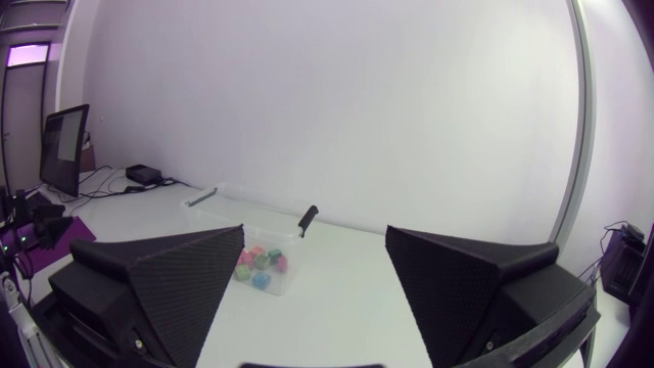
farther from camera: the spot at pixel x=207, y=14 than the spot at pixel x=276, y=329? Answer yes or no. Yes.
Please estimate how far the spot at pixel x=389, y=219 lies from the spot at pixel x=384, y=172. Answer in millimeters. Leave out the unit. 169
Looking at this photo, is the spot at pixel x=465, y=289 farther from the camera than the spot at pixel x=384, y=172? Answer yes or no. No.
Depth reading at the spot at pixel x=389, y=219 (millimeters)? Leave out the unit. 763
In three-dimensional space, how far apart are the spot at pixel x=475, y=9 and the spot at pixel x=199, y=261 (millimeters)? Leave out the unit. 896
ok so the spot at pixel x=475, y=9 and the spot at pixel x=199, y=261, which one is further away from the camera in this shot spot at pixel x=475, y=9
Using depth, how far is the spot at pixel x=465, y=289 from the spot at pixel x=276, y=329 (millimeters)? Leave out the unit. 431
